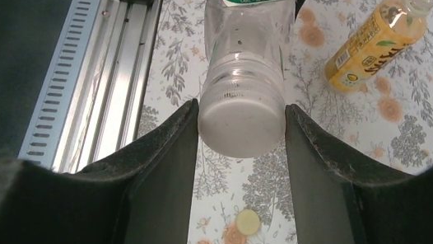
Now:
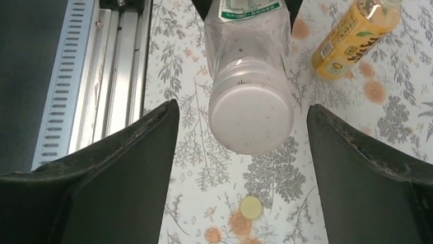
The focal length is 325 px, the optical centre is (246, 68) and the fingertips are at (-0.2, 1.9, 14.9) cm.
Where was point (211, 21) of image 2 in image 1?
[213, 2]
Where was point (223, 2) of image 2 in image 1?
out of view
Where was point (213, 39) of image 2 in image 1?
[213, 23]
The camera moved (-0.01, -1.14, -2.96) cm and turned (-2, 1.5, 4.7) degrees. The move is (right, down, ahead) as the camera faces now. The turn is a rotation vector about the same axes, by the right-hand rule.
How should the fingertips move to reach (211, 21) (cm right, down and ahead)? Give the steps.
Same point in image 1: (213, 2)
Lens distortion: small
Without the rotation = (213, 2) rotated by (2, -1.5, -4.7) degrees = (198, -7)
Shift in y = -7 − 21 = -28 px
Pixels from centre = -7 − 68 = -75 px
Depth = (focal length × move down − pixels from centre × move ahead) ÷ shift = (325 × (-1.14) − (-75) × (-2.96)) ÷ (-28) = (-370.5 − 222) ÷ (-28) = -592.5 ÷ (-28) = 21.2 cm
Right of the camera = (x − centre x) × depth ÷ focal length = (211 − 246) × 21.2 ÷ 325 = -2.3 cm
Down from the camera = (y − centre y) × depth ÷ focal length = (21 − 68) × 21.2 ÷ 325 = -3.1 cm
Offset = (right, down, depth) − fingertips = (-2.3, -3.1, 21.2) − (-0.2, 1.9, 14.9) = (-2.1, -5.0, 6.3) cm
Between the fingers? no
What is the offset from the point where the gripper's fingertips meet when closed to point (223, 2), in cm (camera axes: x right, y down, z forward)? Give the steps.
Same point in image 1: out of view, so can't triangulate
Estimated depth ≈ 23.4 cm
Right of the camera = (x − centre x) × depth ÷ focal length = (223 − 246) × 23.4 ÷ 325 = -1.7 cm
Down from the camera = (y − centre y) × depth ÷ focal length = (2 − 68) × 23.4 ÷ 325 = -4.8 cm
Offset = (right, down, depth) − fingertips = (-1.7, -4.8, 23.4) − (-0.2, 1.9, 14.9) = (-1.5, -6.7, 8.5) cm
Between the fingers? no
